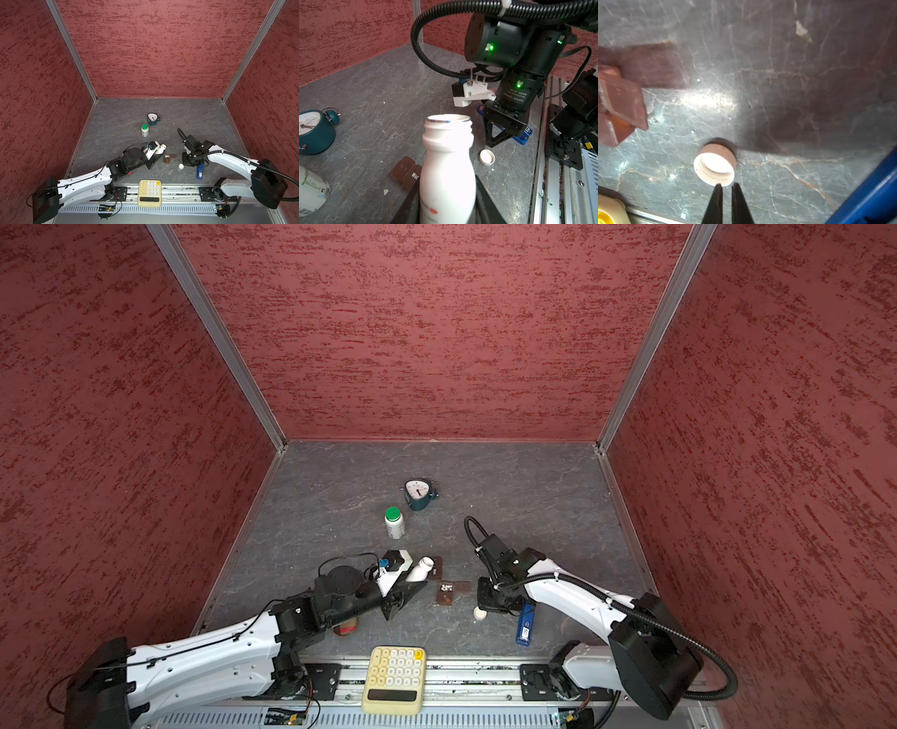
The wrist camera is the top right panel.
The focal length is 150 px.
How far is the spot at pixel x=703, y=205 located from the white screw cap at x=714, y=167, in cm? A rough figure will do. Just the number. 6
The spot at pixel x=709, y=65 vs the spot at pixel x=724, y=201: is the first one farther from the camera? No.
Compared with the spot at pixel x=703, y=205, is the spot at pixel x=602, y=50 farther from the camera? No.
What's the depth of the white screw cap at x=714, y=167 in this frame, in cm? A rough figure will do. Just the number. 13
